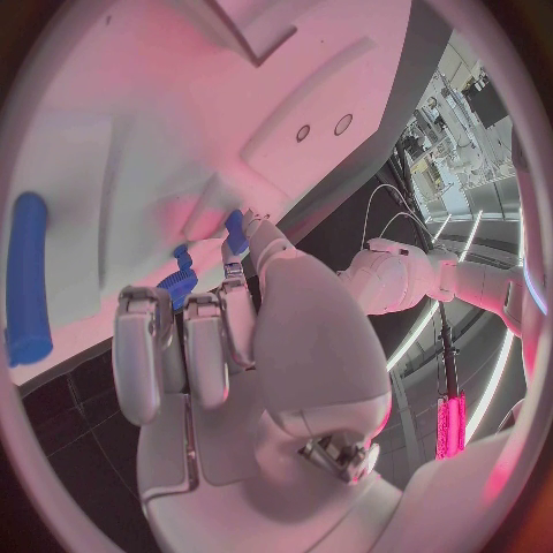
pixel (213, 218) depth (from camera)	12 cm
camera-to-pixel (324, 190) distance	26 cm
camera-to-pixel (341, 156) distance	17 cm
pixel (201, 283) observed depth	25 cm
